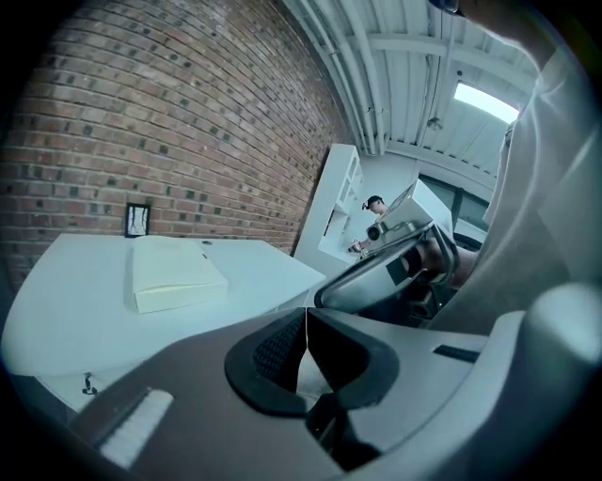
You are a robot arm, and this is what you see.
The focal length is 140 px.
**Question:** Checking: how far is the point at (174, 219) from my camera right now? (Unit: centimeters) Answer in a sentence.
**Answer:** In this image, the depth of the point at (174, 219) is roughly 57.4 centimeters.

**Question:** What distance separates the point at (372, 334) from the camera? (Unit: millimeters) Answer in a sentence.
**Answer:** The point at (372, 334) appears at a camera distance of 65 millimeters.

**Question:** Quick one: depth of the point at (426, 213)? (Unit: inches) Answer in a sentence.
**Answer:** From where the picture was taken, the point at (426, 213) is about 4.5 inches away.

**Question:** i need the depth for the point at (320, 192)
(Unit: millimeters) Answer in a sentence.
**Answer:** The distance from the camera to the point at (320, 192) is 1473 millimeters.

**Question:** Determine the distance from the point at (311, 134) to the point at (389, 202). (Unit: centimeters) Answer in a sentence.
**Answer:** The vector from the point at (311, 134) to the point at (389, 202) has a length of 176.8 centimeters.

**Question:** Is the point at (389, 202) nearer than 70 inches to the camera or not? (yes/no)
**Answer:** no

